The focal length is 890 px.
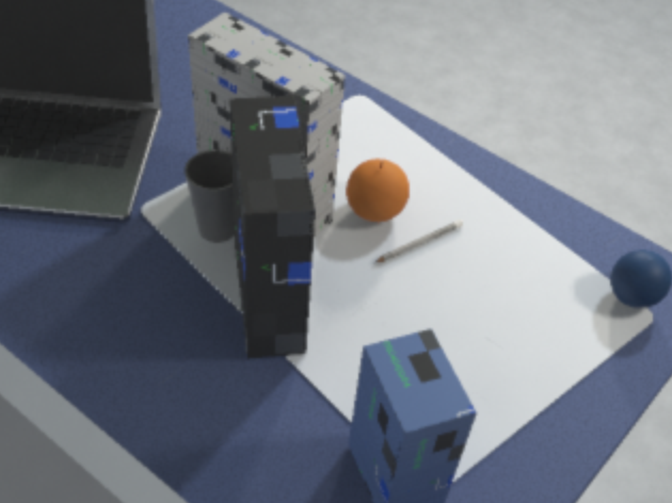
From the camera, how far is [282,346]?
0.95 meters

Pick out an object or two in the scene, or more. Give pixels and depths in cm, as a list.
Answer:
- cup (212, 201): 100.9 cm
- laptop (28, 82): 120.2 cm
- box (408, 425): 71.7 cm

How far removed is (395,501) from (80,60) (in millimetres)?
717

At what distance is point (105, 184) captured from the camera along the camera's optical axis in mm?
1111

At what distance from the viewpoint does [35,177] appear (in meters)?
1.11

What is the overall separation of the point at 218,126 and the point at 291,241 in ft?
0.86

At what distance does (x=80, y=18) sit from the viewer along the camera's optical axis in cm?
114.2

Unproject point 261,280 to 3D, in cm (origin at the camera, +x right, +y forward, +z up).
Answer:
(-7.3, 86.4, -2.8)

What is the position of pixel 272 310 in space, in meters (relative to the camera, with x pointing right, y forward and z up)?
(-0.065, 0.900, -0.060)

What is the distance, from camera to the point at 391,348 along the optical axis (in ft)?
2.52

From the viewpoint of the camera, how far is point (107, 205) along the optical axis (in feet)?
3.56

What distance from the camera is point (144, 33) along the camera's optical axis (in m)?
1.15

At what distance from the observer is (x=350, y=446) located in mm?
883
